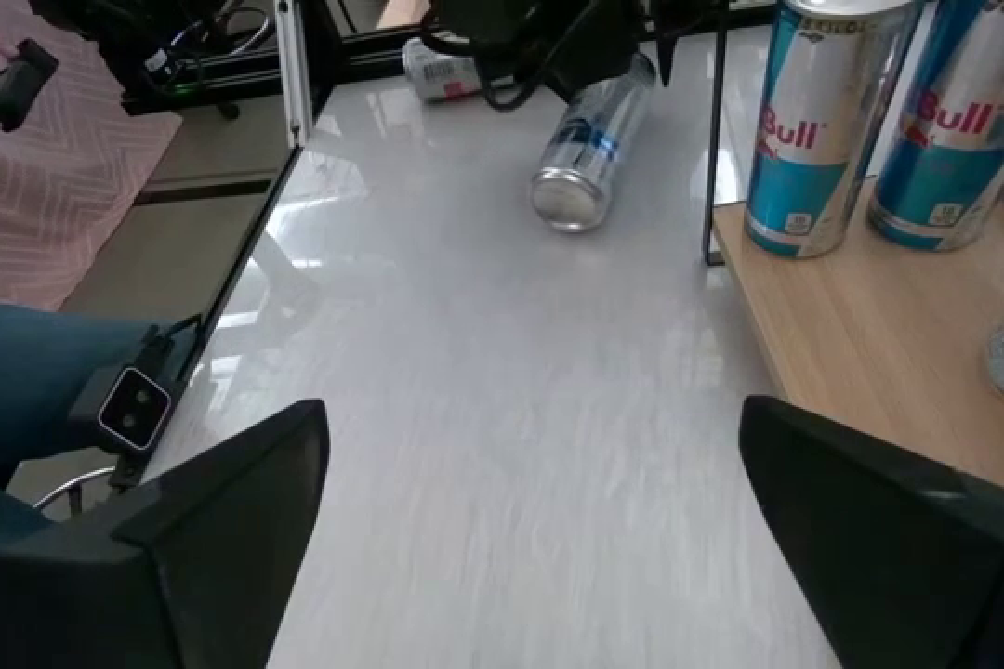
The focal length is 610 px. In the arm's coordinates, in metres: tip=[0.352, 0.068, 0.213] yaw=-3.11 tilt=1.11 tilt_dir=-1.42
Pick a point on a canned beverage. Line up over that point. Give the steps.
Canned beverage: at (605, 112)
Going straight down, the gripper lands: below the picture
Offset right in the picture ≈ 0.052 m
Offset up in the picture ≈ 0.364 m
Picture right, in the arm's axes = (cos(yaw), sin(yaw)) = (cos(-3.11), sin(-3.11)) = (-1.000, -0.032)
Picture up, in the arm's axes = (-sin(yaw), cos(yaw)) = (0.032, -1.000)
Move = offset right × picture right + offset up × picture up = 0.052 × (-1.000, -0.032) + 0.364 × (0.032, -1.000) = (-0.040, -0.366) m
Goal = tip + move = (0.352, 0.068) + (-0.040, -0.366) = (0.312, -0.298) m
Length of the move = √((-0.040)² + (-0.366)²) = 0.368 m
Lined up before moving (within 0.02 m)? 0.368 ≥ 0.02, so no
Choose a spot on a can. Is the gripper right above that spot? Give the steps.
Can: at (997, 39)
Going straight down, the gripper lands: below the picture
Offset right in the picture ≈ 0.182 m
Offset up in the picture ≈ 0.177 m
Picture right, in the arm's axes = (cos(yaw), sin(yaw)) = (cos(-3.11), sin(-3.11)) = (-1.000, -0.032)
Picture up, in the arm's axes = (-sin(yaw), cos(yaw)) = (0.032, -1.000)
Move = offset right × picture right + offset up × picture up = 0.182 × (-1.000, -0.032) + 0.177 × (0.032, -1.000) = (-0.176, -0.183) m
Goal = tip + move = (0.352, 0.068) + (-0.176, -0.183) = (0.176, -0.115) m
Length of the move = √((-0.176)² + (-0.183)²) = 0.254 m
Lined up (within 0.02 m)? 0.254 ≥ 0.02, so no
